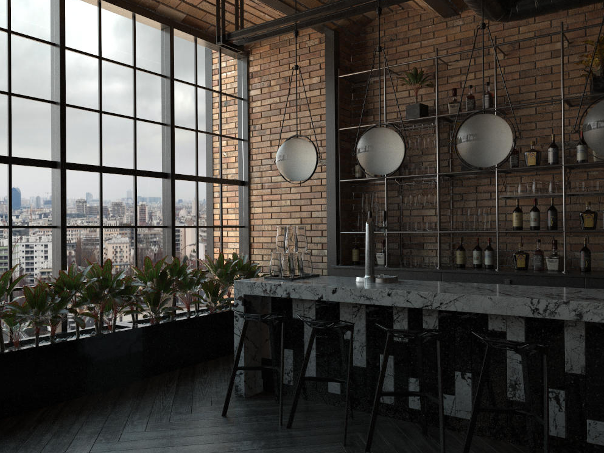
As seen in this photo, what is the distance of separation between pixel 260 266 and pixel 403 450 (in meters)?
3.46

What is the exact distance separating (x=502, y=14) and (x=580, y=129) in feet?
4.20

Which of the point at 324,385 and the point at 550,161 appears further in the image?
the point at 550,161

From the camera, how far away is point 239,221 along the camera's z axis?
6612mm

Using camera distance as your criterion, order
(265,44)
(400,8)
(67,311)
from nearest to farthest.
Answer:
(67,311)
(400,8)
(265,44)

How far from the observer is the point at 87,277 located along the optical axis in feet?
14.8

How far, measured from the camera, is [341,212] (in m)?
6.06

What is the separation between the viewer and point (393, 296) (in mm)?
3428

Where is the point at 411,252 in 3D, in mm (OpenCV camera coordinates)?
(1192, 281, 5857)

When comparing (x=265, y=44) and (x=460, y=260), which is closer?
(x=460, y=260)

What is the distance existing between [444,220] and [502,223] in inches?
23.2

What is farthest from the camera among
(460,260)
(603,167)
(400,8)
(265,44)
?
(265,44)

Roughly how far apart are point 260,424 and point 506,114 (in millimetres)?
3702

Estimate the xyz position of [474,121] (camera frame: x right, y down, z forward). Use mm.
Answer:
(1067, -652, 3350)

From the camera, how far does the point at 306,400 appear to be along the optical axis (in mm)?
4079

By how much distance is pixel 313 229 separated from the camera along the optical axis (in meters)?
6.11

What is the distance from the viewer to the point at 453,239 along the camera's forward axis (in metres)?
5.59

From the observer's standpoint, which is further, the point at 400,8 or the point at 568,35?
the point at 400,8

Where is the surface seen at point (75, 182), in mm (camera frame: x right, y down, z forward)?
(-2022, -389, 4825)

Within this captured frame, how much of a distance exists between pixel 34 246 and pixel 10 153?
0.78m

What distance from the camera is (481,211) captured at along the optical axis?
5.12m

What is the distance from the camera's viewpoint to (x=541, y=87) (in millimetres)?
5102

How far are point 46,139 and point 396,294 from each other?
324 cm
